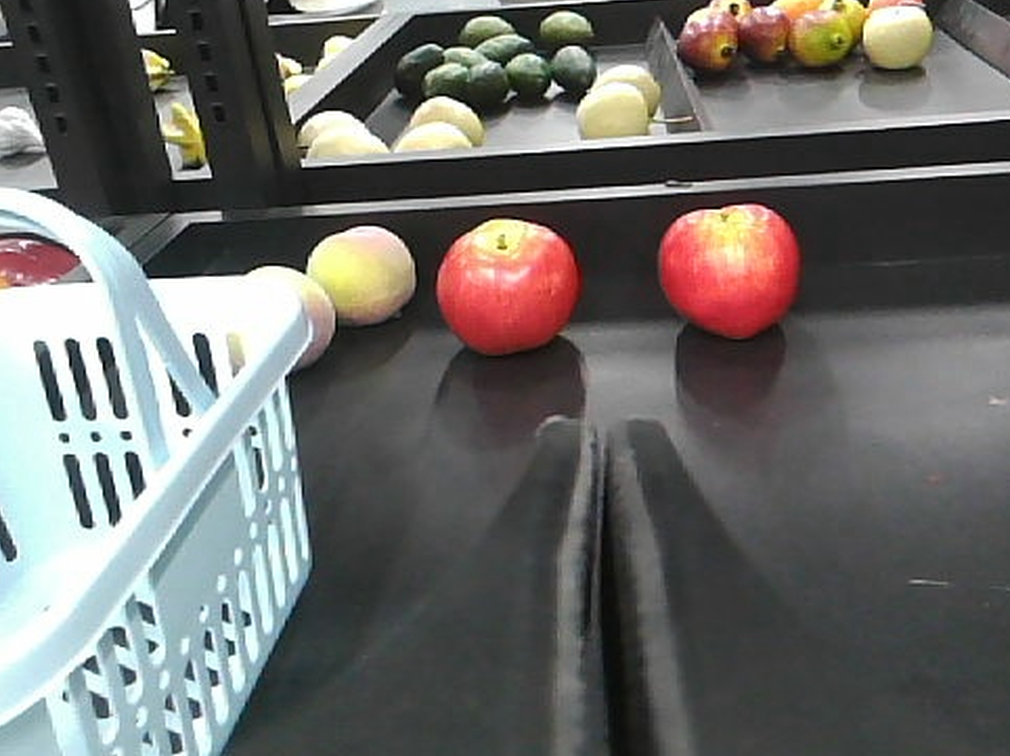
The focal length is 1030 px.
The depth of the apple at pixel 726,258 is 69 cm.
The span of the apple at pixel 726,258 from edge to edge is 9 cm.
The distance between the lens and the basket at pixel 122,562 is 32 cm.
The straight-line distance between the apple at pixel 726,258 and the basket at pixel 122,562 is 45 cm.
